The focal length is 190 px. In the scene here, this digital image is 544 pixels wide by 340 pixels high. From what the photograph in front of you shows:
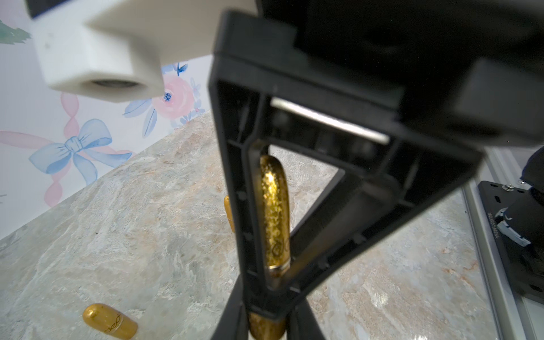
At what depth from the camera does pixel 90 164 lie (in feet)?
1.46

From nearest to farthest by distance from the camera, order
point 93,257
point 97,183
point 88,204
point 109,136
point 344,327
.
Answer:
point 344,327, point 93,257, point 88,204, point 97,183, point 109,136

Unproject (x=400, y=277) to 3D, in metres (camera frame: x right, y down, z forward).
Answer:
(0.176, 0.131, 0.253)

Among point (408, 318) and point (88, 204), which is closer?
point (408, 318)

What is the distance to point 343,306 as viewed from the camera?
0.766 feet

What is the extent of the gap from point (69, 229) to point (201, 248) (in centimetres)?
26.1

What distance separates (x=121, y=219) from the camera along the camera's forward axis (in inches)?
14.00

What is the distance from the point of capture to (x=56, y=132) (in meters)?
0.39

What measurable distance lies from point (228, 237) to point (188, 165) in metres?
0.23

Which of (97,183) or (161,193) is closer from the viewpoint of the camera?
(161,193)

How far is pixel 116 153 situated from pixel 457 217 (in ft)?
2.38

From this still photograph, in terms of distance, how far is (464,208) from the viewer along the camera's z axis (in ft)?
1.05

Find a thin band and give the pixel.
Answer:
(276,267)

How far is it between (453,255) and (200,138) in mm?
568

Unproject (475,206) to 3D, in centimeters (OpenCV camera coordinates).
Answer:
(34.5, 5.3, 31.6)

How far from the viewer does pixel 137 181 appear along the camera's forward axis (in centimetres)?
42.9

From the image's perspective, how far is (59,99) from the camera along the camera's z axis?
1.240ft

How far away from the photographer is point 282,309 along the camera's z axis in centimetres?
6.7
